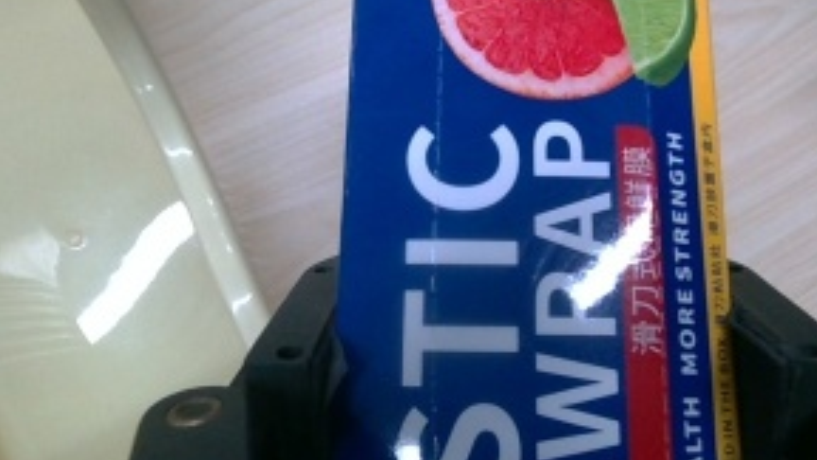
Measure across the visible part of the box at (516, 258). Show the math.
Actual size ≈ 5.3 cm
Edges: (341, 258), (724, 258)
Apparent size = 724 − 341 = 383 px
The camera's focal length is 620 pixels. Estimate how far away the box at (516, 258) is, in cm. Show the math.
Depth = focal length × actual size / apparent size = 620 × 5.3 / 383 = 8.6 cm
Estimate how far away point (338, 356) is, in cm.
8.0
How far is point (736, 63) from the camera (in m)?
0.39
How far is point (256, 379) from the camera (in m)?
0.07
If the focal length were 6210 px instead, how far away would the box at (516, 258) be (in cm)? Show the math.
Depth = focal length × actual size / apparent size = 6210 × 5.3 / 383 = 85.9 cm
